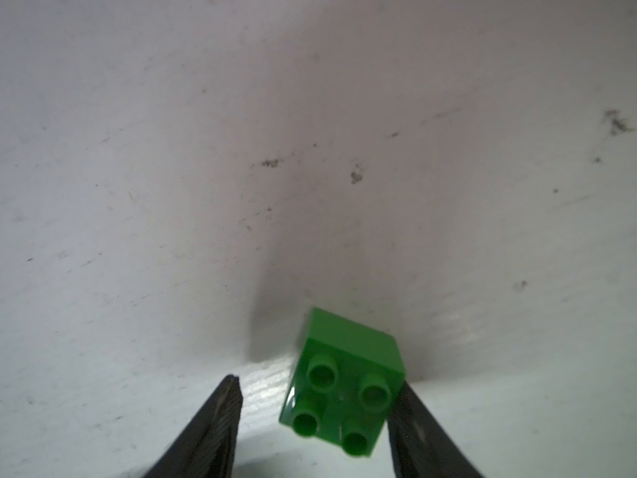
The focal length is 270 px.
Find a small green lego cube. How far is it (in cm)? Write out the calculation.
Pixel: (348, 379)
Opposite edges: (295, 367), (393, 403)
Size in the image = √((393 − 295)² + (403 − 367)²) = 104 px
Physical size ≈ 3.0 cm
Depth = focal length × physical size ÷ size in the image = 270 × 3.0 ÷ 104 = 7.8 cm
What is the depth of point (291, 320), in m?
0.102
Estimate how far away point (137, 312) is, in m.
0.105
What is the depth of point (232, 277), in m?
0.100
